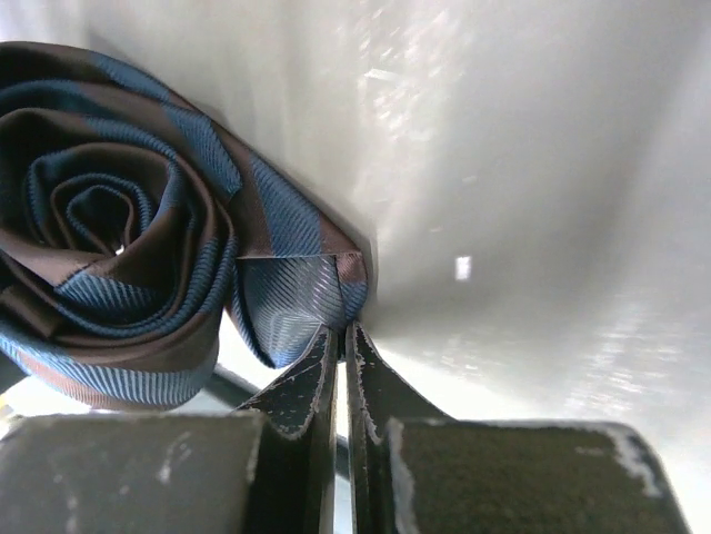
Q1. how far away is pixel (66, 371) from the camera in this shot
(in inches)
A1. 4.8 inches.

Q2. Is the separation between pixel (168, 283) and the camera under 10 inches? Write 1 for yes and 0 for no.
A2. 1

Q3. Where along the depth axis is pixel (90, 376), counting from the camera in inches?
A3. 4.8 inches.

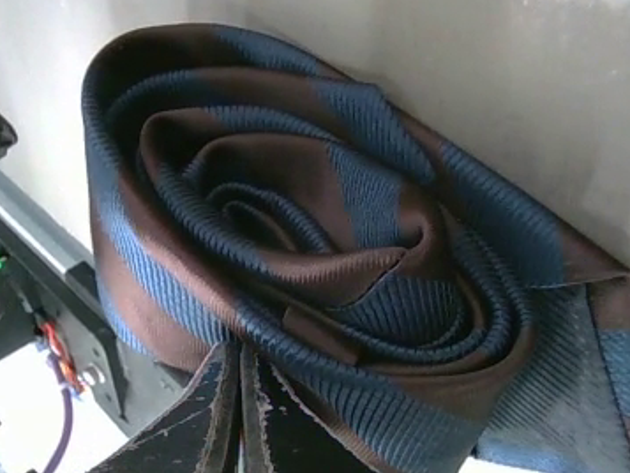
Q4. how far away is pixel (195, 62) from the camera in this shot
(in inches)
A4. 6.0 inches.

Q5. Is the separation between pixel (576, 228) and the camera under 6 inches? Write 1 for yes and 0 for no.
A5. 1

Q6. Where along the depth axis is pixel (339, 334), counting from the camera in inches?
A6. 4.9 inches.

